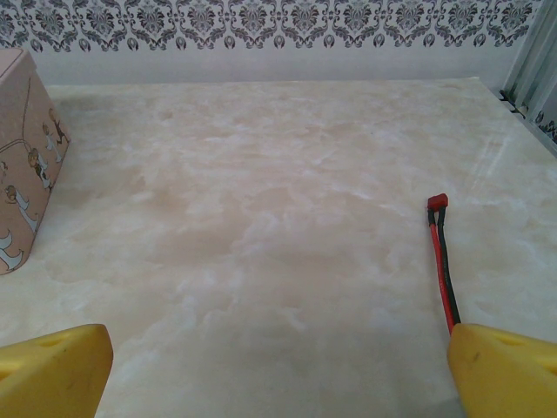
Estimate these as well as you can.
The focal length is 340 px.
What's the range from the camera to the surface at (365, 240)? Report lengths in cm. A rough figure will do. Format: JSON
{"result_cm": 24}
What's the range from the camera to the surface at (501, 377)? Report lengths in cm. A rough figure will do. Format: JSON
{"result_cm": 7}
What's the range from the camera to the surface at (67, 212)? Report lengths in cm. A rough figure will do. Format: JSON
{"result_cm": 26}
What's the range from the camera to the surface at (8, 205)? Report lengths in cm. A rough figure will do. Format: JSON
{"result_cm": 22}
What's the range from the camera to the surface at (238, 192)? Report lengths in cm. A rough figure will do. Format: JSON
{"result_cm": 28}
